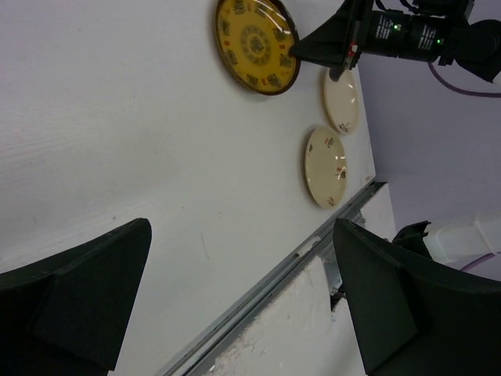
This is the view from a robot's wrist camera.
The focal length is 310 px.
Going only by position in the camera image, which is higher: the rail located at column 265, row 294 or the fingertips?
The fingertips are higher in the camera image.
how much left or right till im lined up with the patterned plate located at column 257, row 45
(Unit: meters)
It comes to 0.012 m right.
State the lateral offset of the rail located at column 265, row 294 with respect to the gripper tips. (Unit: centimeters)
Roughly 2.4 cm right.
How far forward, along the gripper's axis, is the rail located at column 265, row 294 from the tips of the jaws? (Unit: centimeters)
8.1 cm from the fingertips.
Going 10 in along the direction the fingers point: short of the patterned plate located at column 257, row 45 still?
yes
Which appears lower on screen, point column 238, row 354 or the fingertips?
In the 2D image, point column 238, row 354 appears lower than the fingertips.
